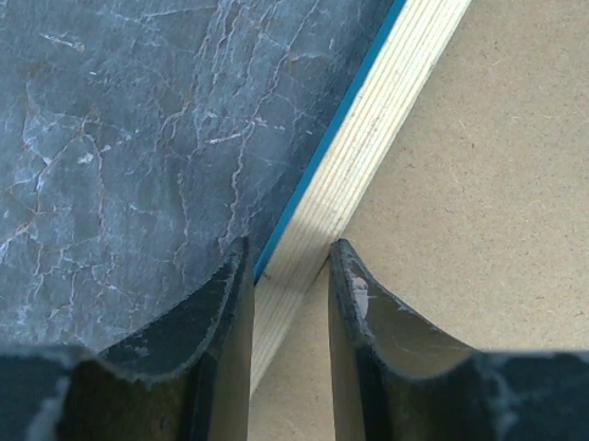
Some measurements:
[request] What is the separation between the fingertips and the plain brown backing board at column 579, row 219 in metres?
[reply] 0.084 meters
